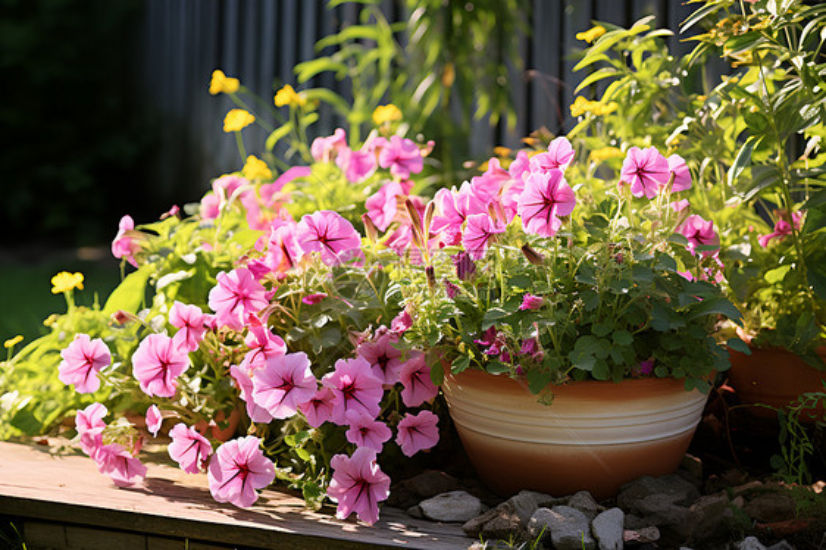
**Tell me how far it is between the pink flower near x=357, y=486 and the flowering plant in pot near x=566, y=297.**
31 cm

**Find the depth of the surface at x=116, y=406.**
179 cm

**please estimate depth for the terracotta flower pot near x=572, y=431**
148 cm

**Looking at this photo, what's the depth of the pink flower near x=357, y=486?**
146 cm

**How far are the surface at x=116, y=406 and the terracotta flower pot near x=572, y=431 from each other?**
66 cm

**What distance is there between the stone near x=451, y=506 and the surface at x=753, y=436?**
44 cm

**depth from camera for the stone near x=451, y=506**
152 cm

